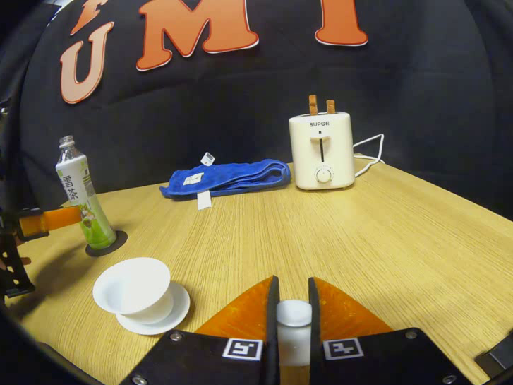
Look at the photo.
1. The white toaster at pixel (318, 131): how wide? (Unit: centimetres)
12.2 centimetres
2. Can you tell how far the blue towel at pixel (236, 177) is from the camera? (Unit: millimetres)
523 millimetres
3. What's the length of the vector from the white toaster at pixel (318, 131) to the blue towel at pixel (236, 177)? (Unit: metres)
0.226 metres
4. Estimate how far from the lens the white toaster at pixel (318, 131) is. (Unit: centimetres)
42.4 centimetres
